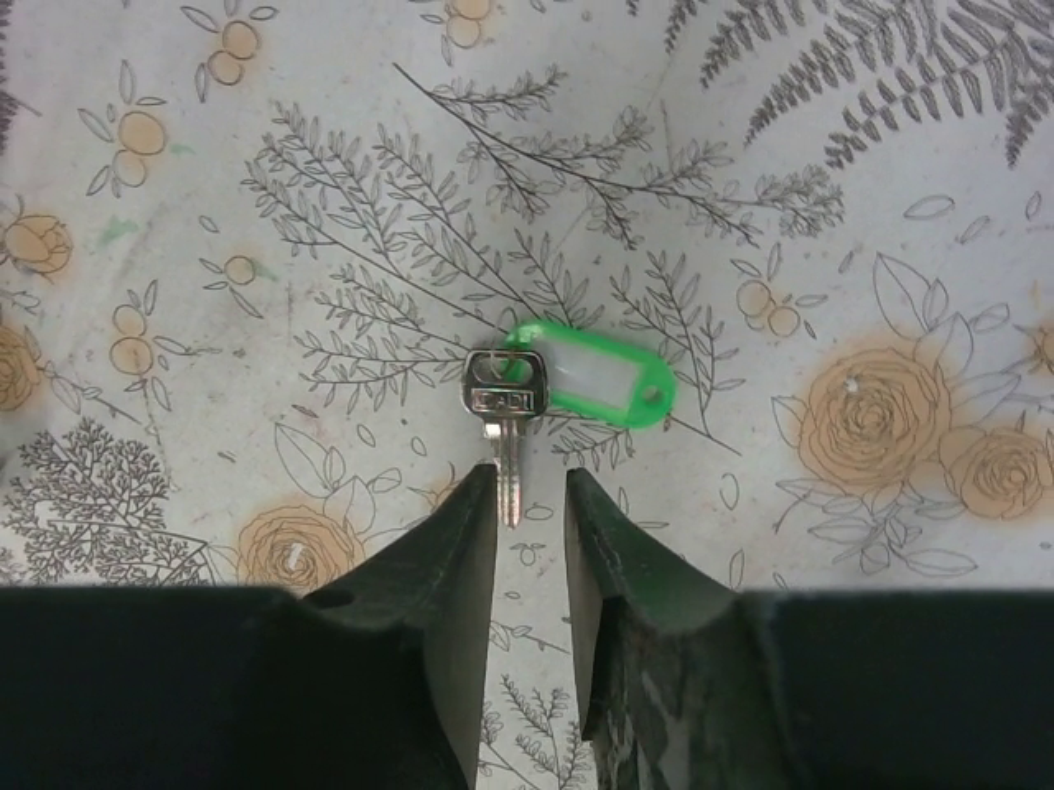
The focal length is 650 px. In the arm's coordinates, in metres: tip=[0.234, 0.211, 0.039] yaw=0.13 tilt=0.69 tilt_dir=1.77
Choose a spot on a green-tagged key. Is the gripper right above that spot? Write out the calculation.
Green-tagged key: at (605, 379)
Going straight down, the gripper lands at: (538, 446)
Gap right in the picture ~ 0.019 m
Gap up in the picture ~ 0.020 m
Picture right, in the arm's axes = (cos(yaw), sin(yaw)) = (cos(0.13), sin(0.13)) = (0.992, 0.130)
Picture up, in the arm's axes = (-sin(yaw), cos(yaw)) = (-0.130, 0.992)
Move = gap right * picture right + gap up * picture up = 0.019 * (0.992, 0.130) + 0.020 * (-0.130, 0.992) = (0.016, 0.022) m
New position = tip + move = (0.234, 0.211) + (0.016, 0.022) = (0.250, 0.233) m
Distance to move = sqrt(0.016**2 + 0.022**2) = 0.027 m
Lined up (within 0.02 m)? 0.027 >= 0.02, so no
